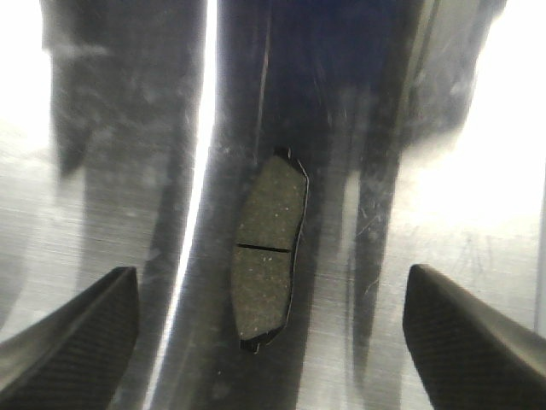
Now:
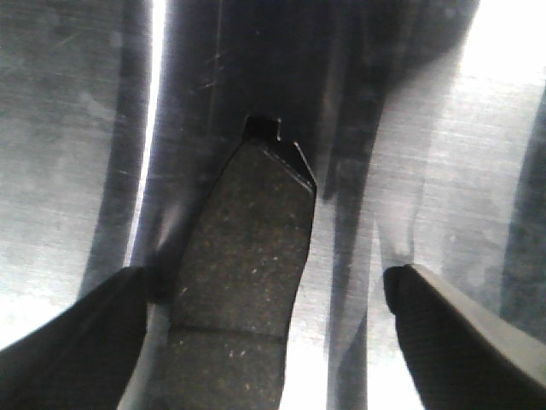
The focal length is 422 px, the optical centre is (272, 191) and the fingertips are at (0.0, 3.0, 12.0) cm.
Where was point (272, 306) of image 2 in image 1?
[285, 233]
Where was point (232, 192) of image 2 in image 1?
[266, 176]
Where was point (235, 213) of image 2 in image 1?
[267, 186]
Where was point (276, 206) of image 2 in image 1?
[287, 183]
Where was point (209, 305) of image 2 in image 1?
[254, 233]
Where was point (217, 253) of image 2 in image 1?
[259, 206]
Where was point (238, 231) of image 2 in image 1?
[269, 195]
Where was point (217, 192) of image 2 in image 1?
[259, 178]
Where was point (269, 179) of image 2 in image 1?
[283, 170]
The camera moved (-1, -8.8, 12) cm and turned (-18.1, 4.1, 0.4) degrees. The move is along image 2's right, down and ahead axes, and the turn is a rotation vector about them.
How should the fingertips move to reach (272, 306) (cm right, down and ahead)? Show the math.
In image 1: (285, 233)
Lens distortion: small
Corrected for the turn = (285, 233) rotated by (18.1, -4.1, -0.4) degrees = (254, 98)
Parallax in y = 98 - 306 = -208 px
Pixels from centre = 98 - 191 = -93 px
Depth = (focal length × move down - pixels from centre × move ahead) / parallax = (422 × (-8.8) - (-93) × 12) / (-208) = (-3713.6 - (-1116)) / (-208) = -2597.6 / (-208) = 12.5 cm
Right of the camera = (x - centre x) × depth / focal length = (272 - 272) × 12.5 / 422 = 0.0 cm
Down from the camera = (y - centre y) × depth / focal length = (306 - 191) × 12.5 / 422 = 3.4 cm
From the fingertips = (right, down, depth) - fingertips = (0.0, 3.4, 12.5) - (0.0, 3.0, 12.0) = (0.0, 0.4, 0.5) cm
Between the fingers? yes
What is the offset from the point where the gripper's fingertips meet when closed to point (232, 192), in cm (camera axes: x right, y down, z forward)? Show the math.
In image 1: (266, 176)
Lens distortion: small
Corrected for the turn = (266, 176) rotated by (18.1, -4.1, -0.4) degrees = (233, 36)
Parallax in y = 36 - 192 = -156 px
Pixels from centre = 36 - 191 = -155 px
Depth = (focal length × move down - pixels from centre × move ahead) / parallax = (422 × (-8.8) - (-155) × 12) / (-156) = (-3713.6 - (-1860)) / (-156) = -1853.6 / (-156) = 11.9 cm
Right of the camera = (x - centre x) × depth / focal length = (232 - 272) × 11.9 / 422 = -1.1 cm
Down from the camera = (y - centre y) × depth / focal length = (192 - 191) × 11.9 / 422 = 0.0 cm
From the fingertips = (right, down, depth) - fingertips = (-1.1, 0.0, 11.9) - (0.0, 3.0, 12.0) = (-1.1, -3.0, -0.1) cm
Between the fingers? no
